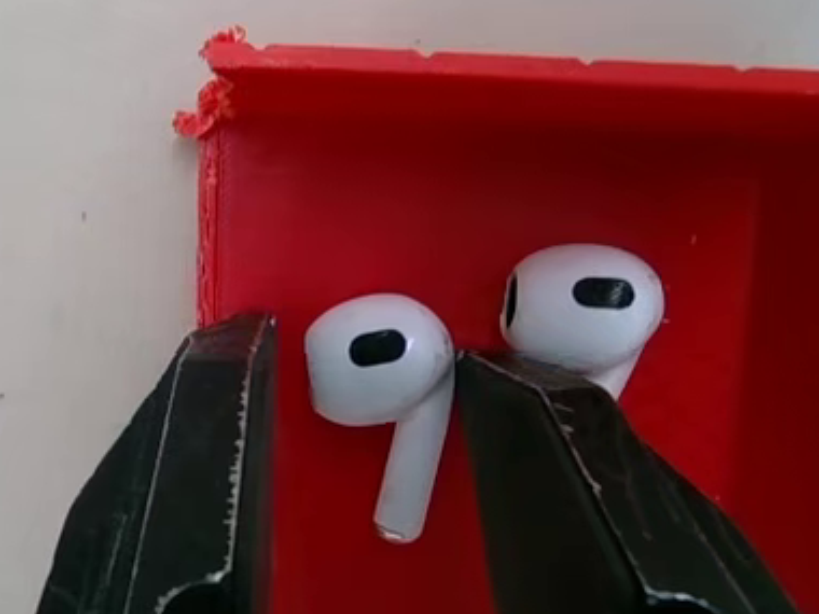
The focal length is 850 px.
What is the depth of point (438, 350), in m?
0.10
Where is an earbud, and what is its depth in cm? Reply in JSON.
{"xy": [382, 356], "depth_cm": 10.0}
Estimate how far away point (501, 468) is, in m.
0.09
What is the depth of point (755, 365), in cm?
11.1
